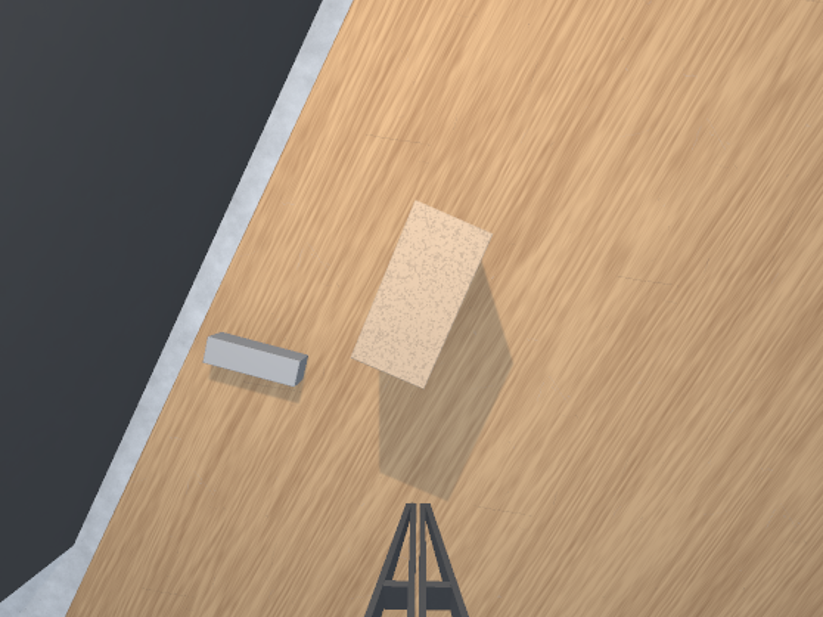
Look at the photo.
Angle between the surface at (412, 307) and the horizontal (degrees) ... 0 degrees
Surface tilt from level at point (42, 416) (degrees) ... 90 degrees
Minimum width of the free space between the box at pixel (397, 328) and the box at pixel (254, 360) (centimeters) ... 8.9 centimeters
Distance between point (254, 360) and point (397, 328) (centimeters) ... 23.7 centimeters
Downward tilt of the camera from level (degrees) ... 84 degrees
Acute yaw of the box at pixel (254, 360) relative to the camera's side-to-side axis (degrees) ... 15 degrees
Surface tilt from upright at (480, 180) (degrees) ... 90 degrees
